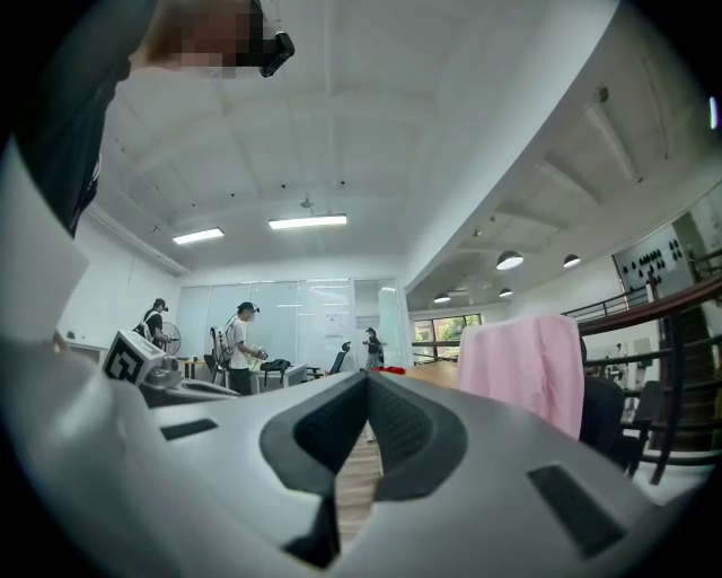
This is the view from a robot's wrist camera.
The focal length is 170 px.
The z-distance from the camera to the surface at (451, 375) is 1.31m.
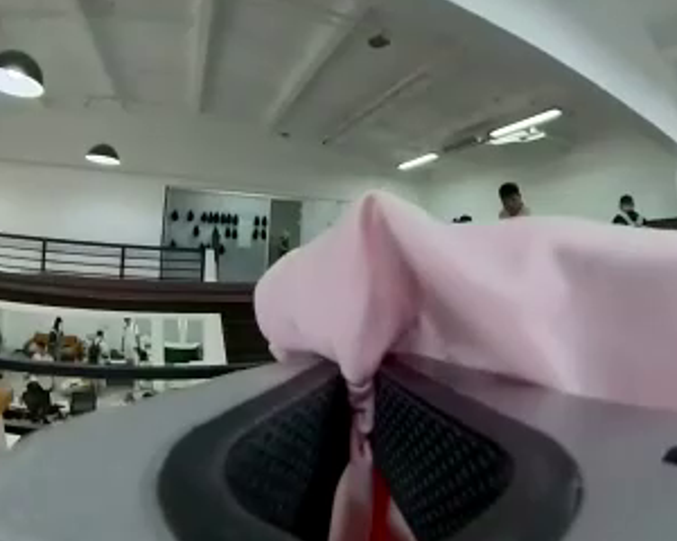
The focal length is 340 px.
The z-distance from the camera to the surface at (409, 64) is 4.29m.
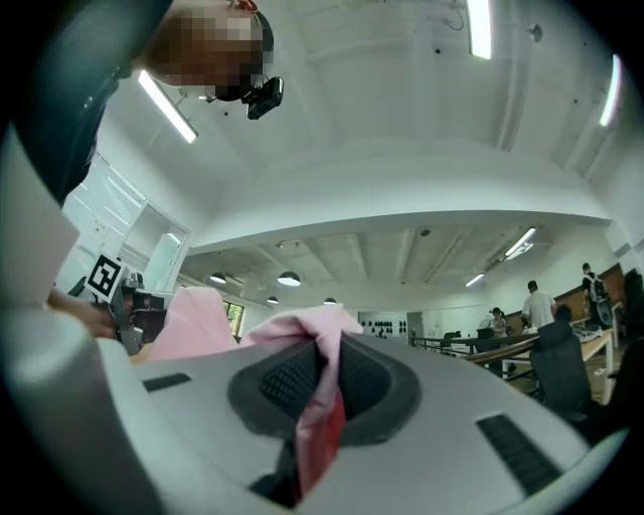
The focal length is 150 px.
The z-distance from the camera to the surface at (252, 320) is 7.19m.
